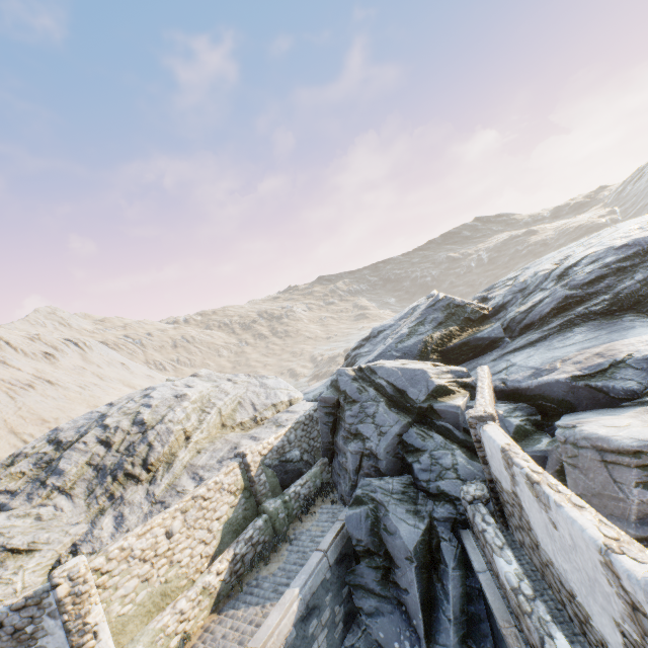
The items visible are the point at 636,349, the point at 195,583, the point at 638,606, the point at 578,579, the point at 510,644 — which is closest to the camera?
the point at 638,606

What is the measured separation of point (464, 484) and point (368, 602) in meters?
4.66

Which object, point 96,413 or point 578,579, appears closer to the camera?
point 578,579

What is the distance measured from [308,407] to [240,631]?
11.3 meters

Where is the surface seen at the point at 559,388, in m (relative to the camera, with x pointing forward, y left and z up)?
(11.02, -8.00, -2.19)

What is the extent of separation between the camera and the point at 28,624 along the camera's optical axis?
7516 mm

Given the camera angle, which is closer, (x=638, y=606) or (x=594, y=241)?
(x=638, y=606)

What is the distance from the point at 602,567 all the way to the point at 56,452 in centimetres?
2245

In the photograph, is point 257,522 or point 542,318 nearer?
point 257,522

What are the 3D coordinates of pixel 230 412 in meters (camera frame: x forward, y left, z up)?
(20.23, 5.85, -5.53)

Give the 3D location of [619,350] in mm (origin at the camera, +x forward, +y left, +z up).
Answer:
(10836, -9871, -897)

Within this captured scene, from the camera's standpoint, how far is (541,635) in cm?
535

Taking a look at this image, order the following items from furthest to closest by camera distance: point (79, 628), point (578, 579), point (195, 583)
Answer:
point (195, 583)
point (79, 628)
point (578, 579)

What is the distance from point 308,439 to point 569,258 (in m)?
17.0

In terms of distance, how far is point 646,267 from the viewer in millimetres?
14039

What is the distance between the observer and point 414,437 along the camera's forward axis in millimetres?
11656

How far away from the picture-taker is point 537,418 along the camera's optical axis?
11.8m

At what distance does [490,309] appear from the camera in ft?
65.1

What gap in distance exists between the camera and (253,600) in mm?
9320

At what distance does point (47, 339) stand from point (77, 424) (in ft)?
206

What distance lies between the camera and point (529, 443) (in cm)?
1069

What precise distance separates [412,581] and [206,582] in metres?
6.00

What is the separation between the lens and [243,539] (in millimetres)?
10906
